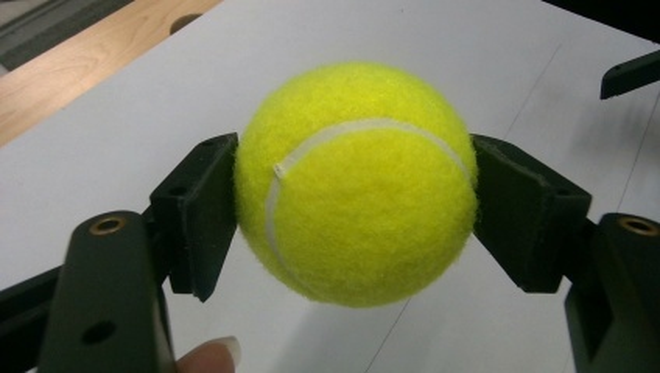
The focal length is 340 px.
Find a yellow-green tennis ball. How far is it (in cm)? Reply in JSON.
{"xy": [355, 174], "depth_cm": 7.9}
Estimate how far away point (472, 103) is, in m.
0.292
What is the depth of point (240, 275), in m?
0.210
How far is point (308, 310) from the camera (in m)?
0.202
